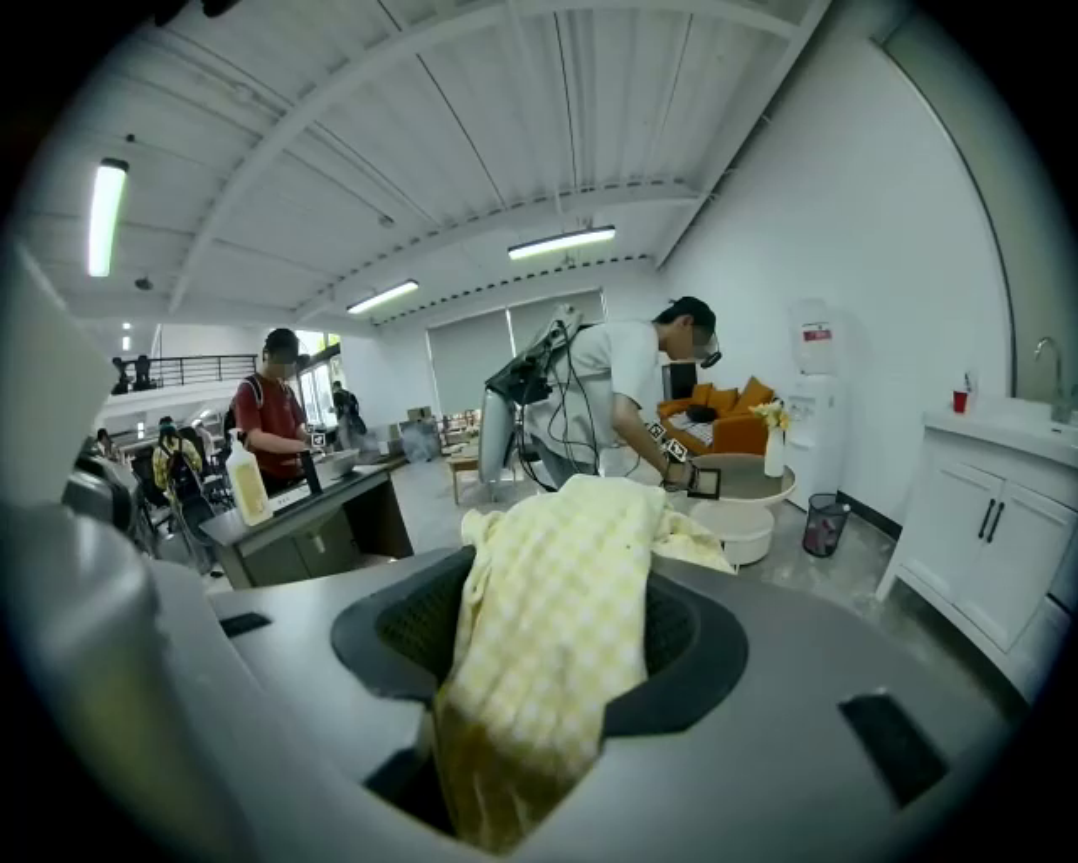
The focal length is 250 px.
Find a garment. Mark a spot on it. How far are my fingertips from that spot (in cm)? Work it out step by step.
Where the fingertips would meet: pixel (522, 548), depth ~ 10.7 cm
Garment: pixel (615, 358), depth ~ 75.1 cm
Ahead = object depth - fingertip depth = 75.1 - 10.7 = 64.4 cm
Right of the fingertips ~ 24.4 cm
Down from the fingertips ~ -26.8 cm
Straight-line distance = sqrt(ahead**2 + right**2 + down**2) = sqrt(64.4**2 + 24.4**2 + (-26.8)**2) = 73.9 cm
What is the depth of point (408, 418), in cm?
487.9
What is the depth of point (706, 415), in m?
2.35
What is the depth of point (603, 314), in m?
3.98
